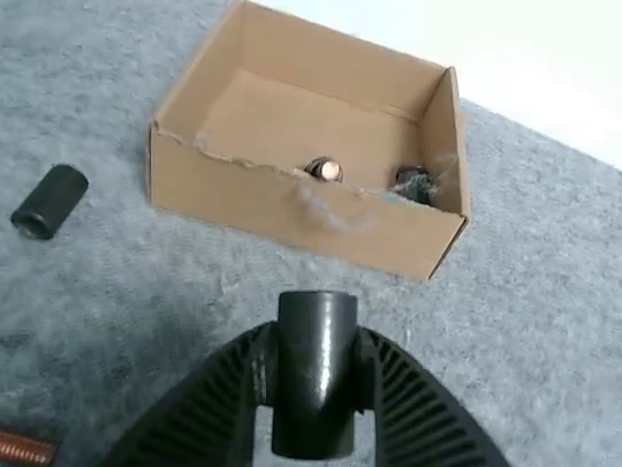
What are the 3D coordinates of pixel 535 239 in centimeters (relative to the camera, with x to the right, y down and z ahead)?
(14.2, 0.4, 32.2)

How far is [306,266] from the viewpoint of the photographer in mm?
262

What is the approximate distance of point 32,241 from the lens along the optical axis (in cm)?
23.5

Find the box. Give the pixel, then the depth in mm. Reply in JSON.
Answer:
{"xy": [227, 195], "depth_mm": 248}

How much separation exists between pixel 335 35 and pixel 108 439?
0.27 metres

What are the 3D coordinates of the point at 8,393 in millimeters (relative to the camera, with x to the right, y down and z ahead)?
(-106, 56, 190)

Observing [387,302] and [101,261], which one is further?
[387,302]

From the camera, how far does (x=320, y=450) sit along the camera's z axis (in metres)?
0.11

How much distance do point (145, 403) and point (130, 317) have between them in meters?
0.04

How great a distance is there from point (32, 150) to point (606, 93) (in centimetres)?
39.2

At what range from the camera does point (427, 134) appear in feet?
1.13

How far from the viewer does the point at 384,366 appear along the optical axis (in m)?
0.11

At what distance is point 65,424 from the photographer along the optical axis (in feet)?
0.61

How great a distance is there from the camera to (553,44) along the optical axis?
0.39 meters

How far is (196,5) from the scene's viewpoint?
0.42 m

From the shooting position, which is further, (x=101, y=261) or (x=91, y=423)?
(x=101, y=261)

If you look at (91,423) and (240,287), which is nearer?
(91,423)

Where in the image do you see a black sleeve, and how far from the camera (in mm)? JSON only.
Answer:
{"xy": [315, 361], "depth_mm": 118}

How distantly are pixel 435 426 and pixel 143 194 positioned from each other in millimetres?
215
